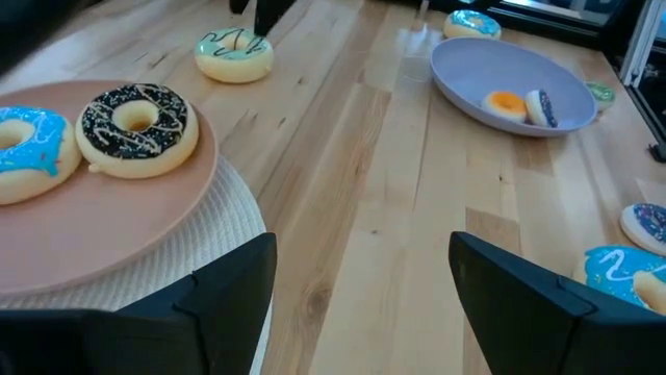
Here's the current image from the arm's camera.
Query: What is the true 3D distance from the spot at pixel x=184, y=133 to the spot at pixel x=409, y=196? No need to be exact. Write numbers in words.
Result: one hundred eighty-three millimetres
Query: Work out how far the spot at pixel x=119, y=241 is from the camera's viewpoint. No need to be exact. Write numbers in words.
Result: two hundred fifteen millimetres
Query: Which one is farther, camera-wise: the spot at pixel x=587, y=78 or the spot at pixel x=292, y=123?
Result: the spot at pixel x=587, y=78
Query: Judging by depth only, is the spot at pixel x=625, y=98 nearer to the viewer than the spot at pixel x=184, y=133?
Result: no
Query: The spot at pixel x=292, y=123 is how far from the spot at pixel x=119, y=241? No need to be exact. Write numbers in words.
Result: one hundred seventy-eight millimetres
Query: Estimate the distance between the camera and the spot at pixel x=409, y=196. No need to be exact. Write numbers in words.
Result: two hundred eighty-five millimetres
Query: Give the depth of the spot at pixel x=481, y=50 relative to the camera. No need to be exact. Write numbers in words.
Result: four hundred fifty-six millimetres
